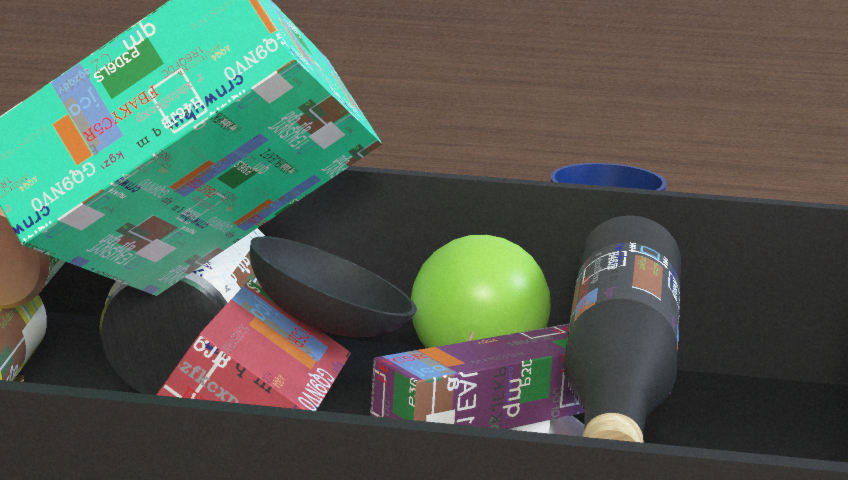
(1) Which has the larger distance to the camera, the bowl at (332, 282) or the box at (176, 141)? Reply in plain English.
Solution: That would be the bowl.
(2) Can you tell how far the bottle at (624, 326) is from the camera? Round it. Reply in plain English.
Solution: I'd estimate 38in.
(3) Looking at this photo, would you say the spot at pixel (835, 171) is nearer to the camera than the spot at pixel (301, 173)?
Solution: no
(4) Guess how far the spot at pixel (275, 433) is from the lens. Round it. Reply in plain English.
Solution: It's roughly 33in from the lens.
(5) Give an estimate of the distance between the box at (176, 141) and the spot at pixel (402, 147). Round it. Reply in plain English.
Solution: About 32in, straight-line.
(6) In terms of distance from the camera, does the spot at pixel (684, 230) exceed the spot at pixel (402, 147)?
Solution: no
